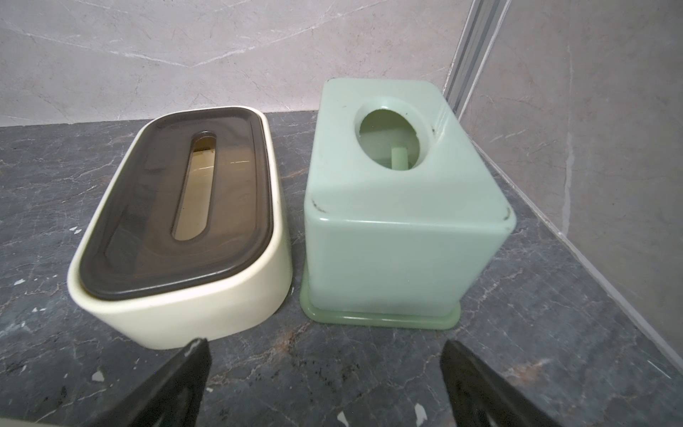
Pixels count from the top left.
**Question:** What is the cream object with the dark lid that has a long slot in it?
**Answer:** A tissue box

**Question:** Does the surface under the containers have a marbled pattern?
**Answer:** Yes

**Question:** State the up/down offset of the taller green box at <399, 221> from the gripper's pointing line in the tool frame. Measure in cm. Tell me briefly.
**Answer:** Moving 3.3 centimeters up aligns it.

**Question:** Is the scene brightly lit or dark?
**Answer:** Bright

